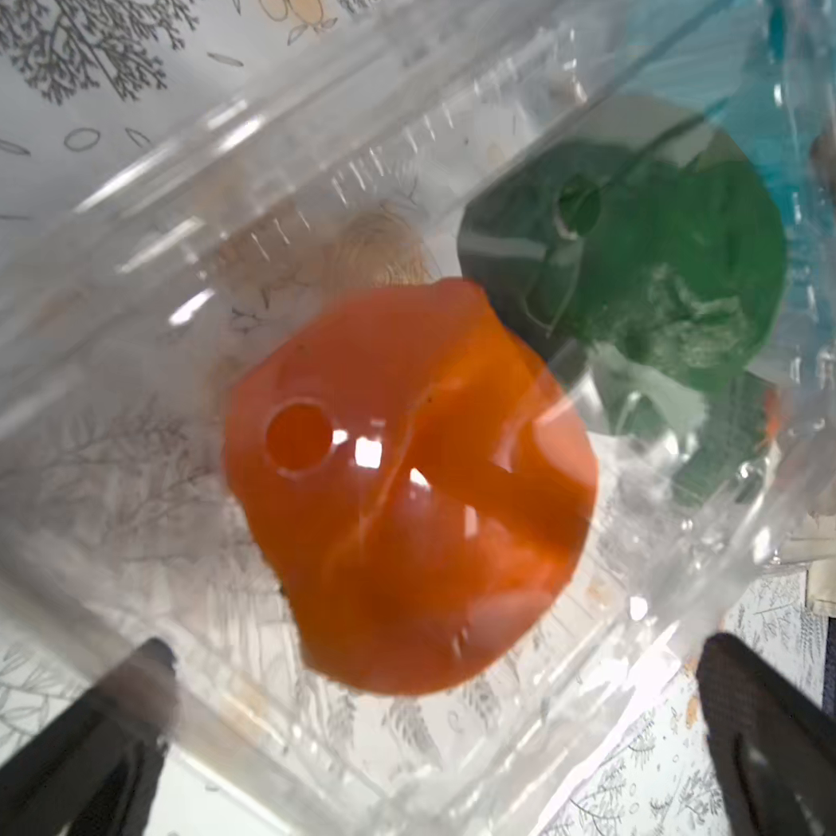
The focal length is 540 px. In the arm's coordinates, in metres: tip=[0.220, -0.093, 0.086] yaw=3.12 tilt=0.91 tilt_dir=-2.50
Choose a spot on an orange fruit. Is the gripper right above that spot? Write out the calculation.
Orange fruit: pixel (403, 492)
Where the gripper would land: (431, 659)
Gap right in the image ≈ -0.005 m
Gap up in the image ≈ 0.028 m
Image right, in the arm's axes = (cos(yaw), sin(yaw)) = (cos(3.12), sin(3.12)) = (-1.000, 0.022)
Image up, in the arm's axes = (-sin(yaw), cos(yaw)) = (-0.022, -1.000)
Move = gap right × image right + gap up × image up = -0.005 × (-1.000, 0.022) + 0.028 × (-0.022, -1.000) = (0.004, -0.028) m
New position = tip + move = (0.220, -0.093) + (0.004, -0.028) = (0.224, -0.121) m
Length of the move = √(0.004² + (-0.028)²) = 0.028 m
Lined up (within 0.02 m)? 0.028 ≥ 0.02, so no
